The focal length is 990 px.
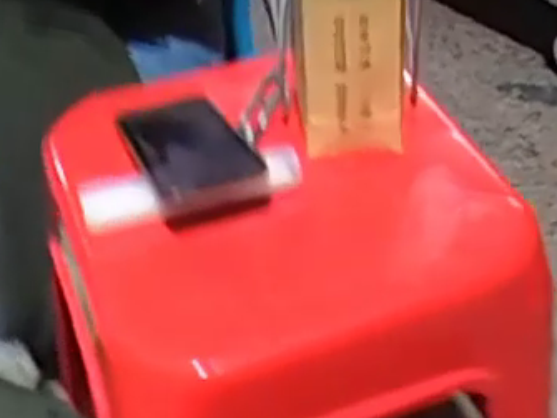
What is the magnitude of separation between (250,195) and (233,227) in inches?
0.98

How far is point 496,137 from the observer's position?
1573mm

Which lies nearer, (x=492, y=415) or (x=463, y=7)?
(x=492, y=415)

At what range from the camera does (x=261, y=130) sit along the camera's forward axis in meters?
0.77

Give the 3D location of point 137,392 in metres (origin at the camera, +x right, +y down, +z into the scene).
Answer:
(-0.086, 0.111, 0.623)

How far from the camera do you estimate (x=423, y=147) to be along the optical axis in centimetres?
74.2

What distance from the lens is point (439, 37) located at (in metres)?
1.75

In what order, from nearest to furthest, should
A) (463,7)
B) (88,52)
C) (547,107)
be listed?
(88,52), (547,107), (463,7)

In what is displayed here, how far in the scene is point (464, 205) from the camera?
2.306 ft

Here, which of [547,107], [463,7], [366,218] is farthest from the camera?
[463,7]

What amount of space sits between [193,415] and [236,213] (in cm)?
14.4

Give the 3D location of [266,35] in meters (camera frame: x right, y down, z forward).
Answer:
(-0.019, -0.284, 1.612)

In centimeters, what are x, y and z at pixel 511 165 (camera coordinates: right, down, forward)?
(35.8, -6.7, 151.5)

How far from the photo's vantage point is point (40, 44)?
1.04m

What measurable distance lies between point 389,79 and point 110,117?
24.0 cm

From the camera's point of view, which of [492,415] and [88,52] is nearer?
[492,415]

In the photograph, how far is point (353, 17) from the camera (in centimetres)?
64.4

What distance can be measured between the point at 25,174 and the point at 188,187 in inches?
14.39

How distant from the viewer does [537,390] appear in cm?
69.4

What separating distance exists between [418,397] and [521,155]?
0.93 metres

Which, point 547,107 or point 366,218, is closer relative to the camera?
point 366,218

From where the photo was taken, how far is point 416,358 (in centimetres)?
65.6

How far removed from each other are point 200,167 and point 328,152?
0.373 feet
